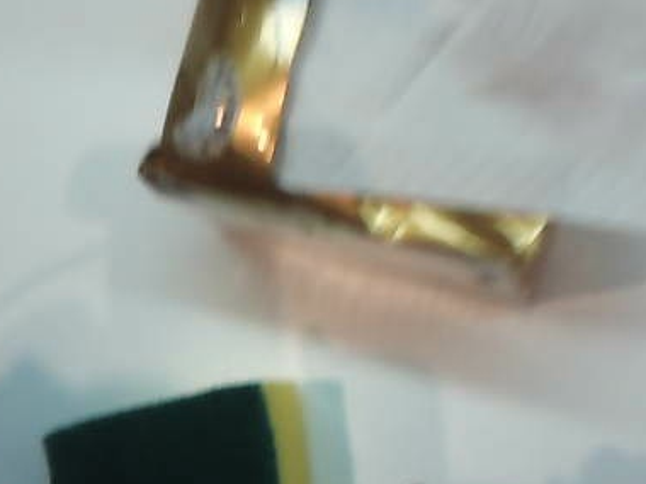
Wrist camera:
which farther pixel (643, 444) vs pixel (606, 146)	pixel (643, 444)
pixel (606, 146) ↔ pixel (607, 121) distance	0.5 cm
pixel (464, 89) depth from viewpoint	16.8 cm
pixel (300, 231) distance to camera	19.0 cm
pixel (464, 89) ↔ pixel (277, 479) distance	11.0 cm
